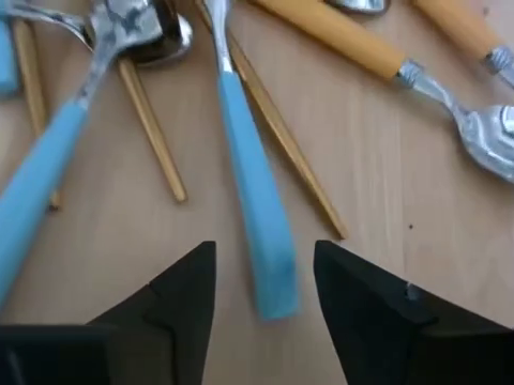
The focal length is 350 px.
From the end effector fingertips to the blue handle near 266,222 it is 0.9 cm.
